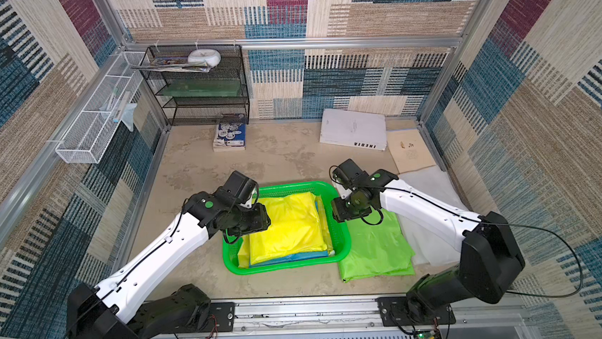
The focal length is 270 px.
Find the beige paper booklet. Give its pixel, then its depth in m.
(409, 151), 1.112 m
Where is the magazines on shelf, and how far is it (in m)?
(177, 63), 0.947 m
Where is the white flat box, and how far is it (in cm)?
(369, 131), 113.4 cm
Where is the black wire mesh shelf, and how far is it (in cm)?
(204, 82), 108.5 cm
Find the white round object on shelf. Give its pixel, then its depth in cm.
(212, 57), 90.2 cm
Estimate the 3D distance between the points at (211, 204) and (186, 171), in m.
0.58
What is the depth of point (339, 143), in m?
1.13
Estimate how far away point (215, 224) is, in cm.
52.5
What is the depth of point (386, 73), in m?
1.10
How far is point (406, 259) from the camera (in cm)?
82.1
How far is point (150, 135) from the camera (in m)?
1.16
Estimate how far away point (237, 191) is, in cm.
58.2
